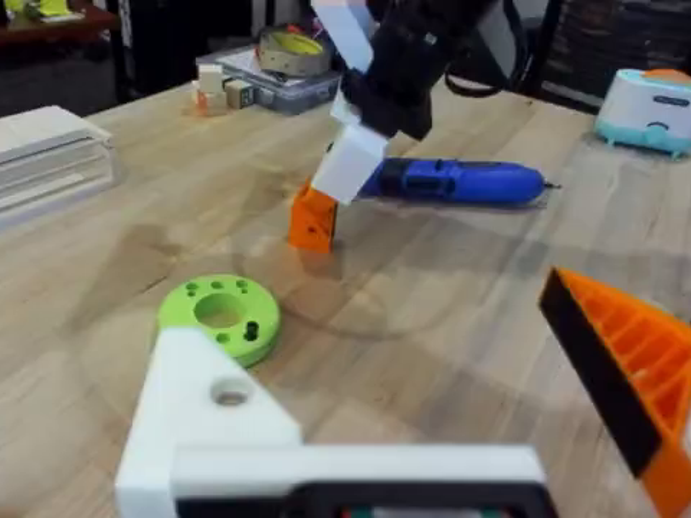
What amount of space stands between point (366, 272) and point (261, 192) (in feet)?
0.536

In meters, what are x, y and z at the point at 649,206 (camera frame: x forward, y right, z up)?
(0.640, 0.350, 0.061)

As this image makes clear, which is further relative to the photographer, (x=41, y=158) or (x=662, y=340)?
(x=41, y=158)

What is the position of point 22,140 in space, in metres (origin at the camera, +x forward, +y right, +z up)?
(0.472, -0.305, 0.112)

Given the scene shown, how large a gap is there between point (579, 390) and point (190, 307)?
0.940ft

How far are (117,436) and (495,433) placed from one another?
9.43 inches

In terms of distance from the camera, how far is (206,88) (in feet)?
2.225

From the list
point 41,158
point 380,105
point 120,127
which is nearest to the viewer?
point 380,105

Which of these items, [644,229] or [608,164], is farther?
[608,164]

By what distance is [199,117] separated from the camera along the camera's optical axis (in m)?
0.692

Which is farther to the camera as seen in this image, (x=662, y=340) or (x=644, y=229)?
(x=644, y=229)

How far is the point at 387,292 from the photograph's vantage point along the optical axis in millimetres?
450

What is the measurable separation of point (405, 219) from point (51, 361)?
0.353m

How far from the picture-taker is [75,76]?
118.83 inches

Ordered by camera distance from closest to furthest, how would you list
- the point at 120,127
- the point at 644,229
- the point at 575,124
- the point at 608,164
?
the point at 644,229 < the point at 120,127 < the point at 608,164 < the point at 575,124

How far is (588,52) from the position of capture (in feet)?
5.379

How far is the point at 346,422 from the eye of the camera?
1.113 feet

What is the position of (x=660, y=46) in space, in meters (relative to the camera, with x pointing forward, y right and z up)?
(1.529, 0.862, 0.585)

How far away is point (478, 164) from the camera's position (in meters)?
0.571

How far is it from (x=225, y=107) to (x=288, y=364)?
0.451 m

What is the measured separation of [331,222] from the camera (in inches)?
18.42

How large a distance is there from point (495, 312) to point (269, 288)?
18.9 cm

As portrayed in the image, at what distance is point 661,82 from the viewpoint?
2.376 ft
